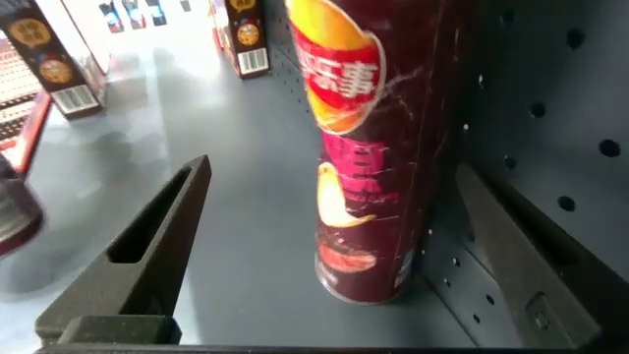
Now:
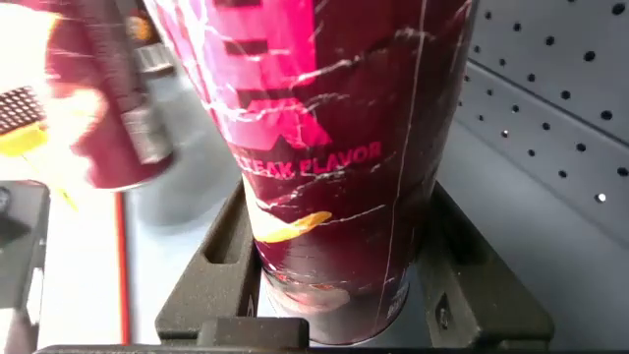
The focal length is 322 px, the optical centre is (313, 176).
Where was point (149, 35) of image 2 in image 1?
[68, 78]
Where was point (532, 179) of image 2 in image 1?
hidden
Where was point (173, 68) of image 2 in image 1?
[98, 108]
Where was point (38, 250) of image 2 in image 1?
out of view
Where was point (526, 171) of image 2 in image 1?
hidden
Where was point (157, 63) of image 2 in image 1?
[79, 103]
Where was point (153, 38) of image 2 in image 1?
[73, 80]
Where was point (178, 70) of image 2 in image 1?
[103, 110]
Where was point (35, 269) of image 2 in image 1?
out of view
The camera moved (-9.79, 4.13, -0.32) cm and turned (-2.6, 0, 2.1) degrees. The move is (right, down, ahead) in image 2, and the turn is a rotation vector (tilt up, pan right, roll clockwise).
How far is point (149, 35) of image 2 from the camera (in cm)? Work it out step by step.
Same point in image 1: (68, 78)
Lens distortion: small
Without the rotation = (68, 78) rotated by (2.6, 0, -2.1) degrees = (61, 71)
Disparity in x = 61 − 149 = -88 px
Pixels from centre = 61 − 313 = -252 px
Depth = (focal length × move right − pixels from centre × move ahead) / disparity = (322 × (-9.79) − (-252) × (-0.32)) / (-88) = (-3152.38 − 80.64) / (-88) = -3233.02 / (-88) = 36.7 cm
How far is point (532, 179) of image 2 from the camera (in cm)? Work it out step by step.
Same point in image 1: hidden, so can't triangulate
Depth ≈ 24.0 cm
